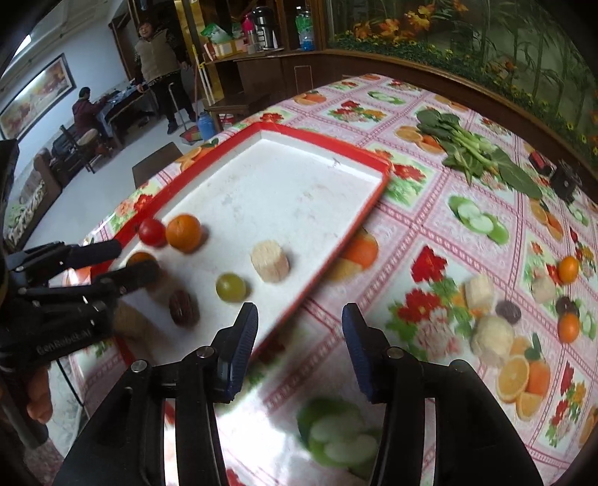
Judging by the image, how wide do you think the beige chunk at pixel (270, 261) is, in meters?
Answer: 0.025 m
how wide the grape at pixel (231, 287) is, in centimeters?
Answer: 2.3 cm
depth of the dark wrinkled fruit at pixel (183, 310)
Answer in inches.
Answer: 6.1 in
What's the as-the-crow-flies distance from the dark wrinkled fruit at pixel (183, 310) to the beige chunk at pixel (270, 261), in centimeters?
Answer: 7.7 cm
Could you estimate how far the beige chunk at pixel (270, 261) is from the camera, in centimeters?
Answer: 16.2 cm
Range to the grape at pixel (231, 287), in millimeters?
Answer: 160 mm
